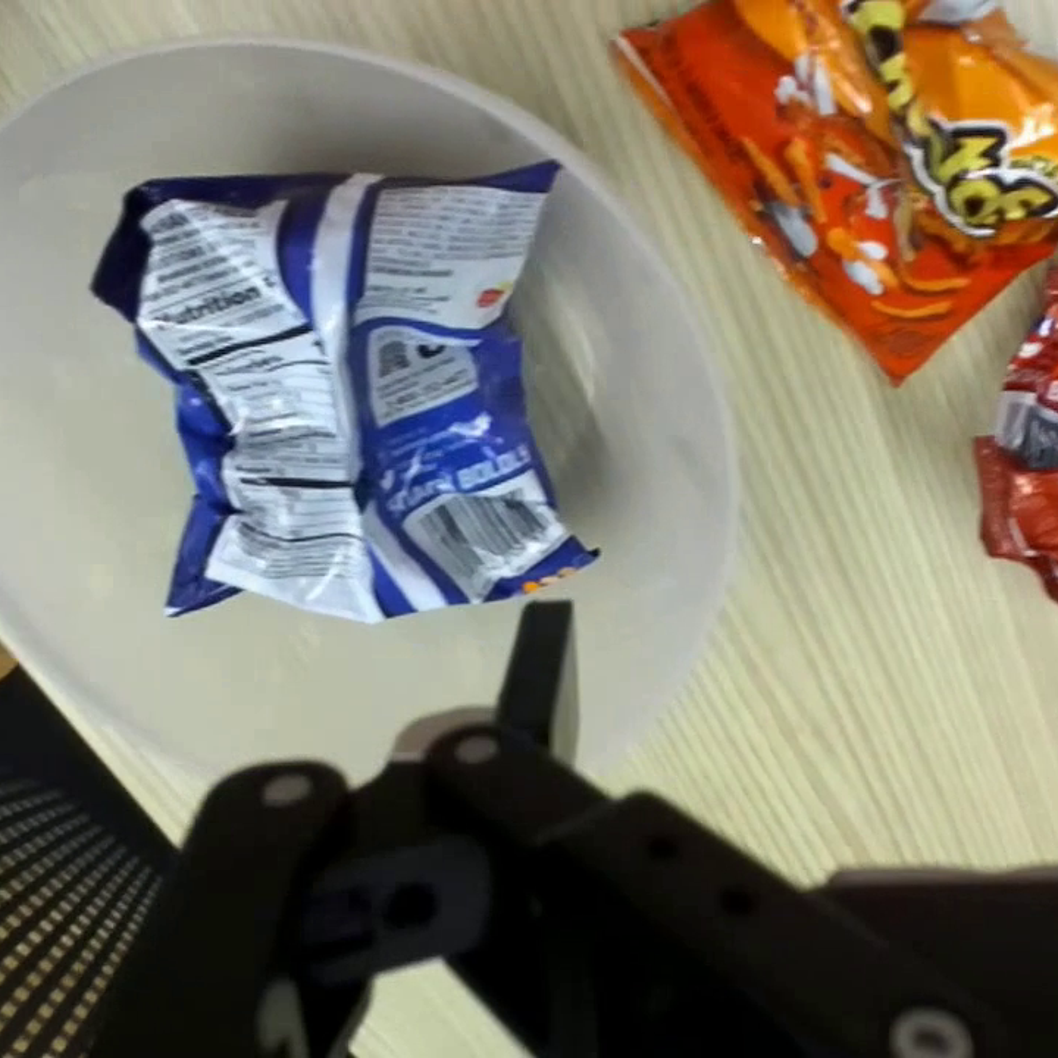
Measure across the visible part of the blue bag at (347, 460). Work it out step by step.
Physical size ≈ 11.9 cm
Endpoints: (321, 176), (363, 620)
Size in pixels = √((363 − 321)² + (620 − 176)²) = 446 px
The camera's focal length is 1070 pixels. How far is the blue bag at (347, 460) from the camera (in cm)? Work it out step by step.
Distance = focal length × physical size / size in pixels = 1070 × 11.9 / 446 = 28.5 cm
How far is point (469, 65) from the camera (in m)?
0.29
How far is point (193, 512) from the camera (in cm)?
29.6
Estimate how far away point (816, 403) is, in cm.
32.2
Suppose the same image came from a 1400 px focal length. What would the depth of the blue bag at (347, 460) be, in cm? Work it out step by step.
Distance = focal length × physical size / size in pixels = 1400 × 11.9 / 446 = 37.4 cm
